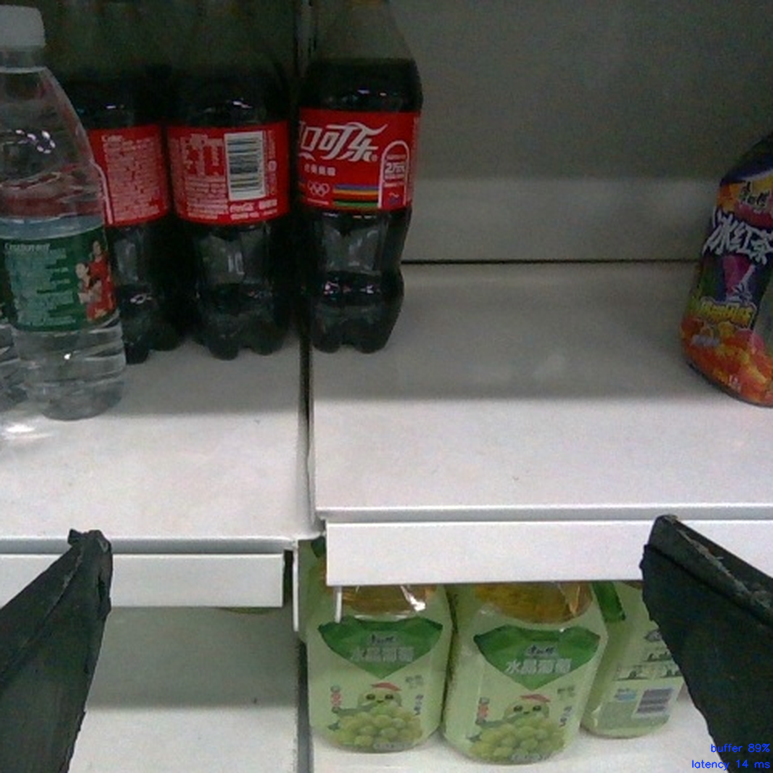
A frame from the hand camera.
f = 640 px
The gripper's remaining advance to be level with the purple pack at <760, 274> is 28.6 cm.
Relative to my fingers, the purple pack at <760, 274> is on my right.
